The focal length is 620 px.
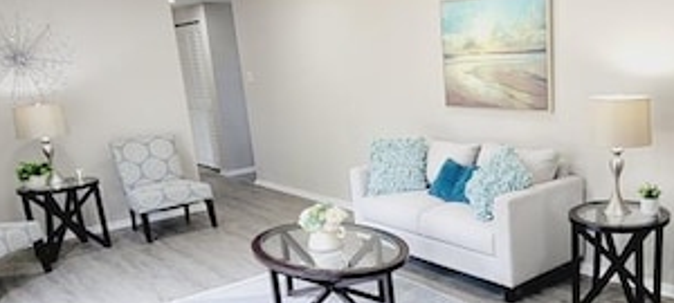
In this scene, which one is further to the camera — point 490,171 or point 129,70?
point 129,70

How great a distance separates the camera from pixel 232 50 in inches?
342

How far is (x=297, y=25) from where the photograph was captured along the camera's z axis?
255 inches

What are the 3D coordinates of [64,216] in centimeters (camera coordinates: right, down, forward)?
(-205, 53, 549)

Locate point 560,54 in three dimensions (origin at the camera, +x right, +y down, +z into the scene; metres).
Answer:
(1.43, -0.63, 3.84)

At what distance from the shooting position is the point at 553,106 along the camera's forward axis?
3942 mm

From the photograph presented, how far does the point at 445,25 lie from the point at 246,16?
10.6 feet

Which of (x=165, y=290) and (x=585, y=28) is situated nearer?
(x=585, y=28)

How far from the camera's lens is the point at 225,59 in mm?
8647

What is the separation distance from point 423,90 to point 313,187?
220cm

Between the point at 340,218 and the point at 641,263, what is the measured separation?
163 centimetres

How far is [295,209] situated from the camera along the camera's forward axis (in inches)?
258

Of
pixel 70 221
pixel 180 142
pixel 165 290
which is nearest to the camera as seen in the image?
pixel 165 290

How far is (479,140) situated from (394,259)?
175 centimetres

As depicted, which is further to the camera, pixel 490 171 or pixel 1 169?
pixel 1 169

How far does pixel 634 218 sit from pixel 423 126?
2306 millimetres

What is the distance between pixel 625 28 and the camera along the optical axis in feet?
11.2

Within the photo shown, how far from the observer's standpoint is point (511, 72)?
419 cm

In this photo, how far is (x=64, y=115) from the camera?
19.3ft

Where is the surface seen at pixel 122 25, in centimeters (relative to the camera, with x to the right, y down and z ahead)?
(-182, -110, 626)

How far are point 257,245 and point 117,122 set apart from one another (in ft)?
10.2

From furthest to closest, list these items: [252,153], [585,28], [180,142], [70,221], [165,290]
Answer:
[252,153]
[180,142]
[70,221]
[165,290]
[585,28]

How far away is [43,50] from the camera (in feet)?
19.6
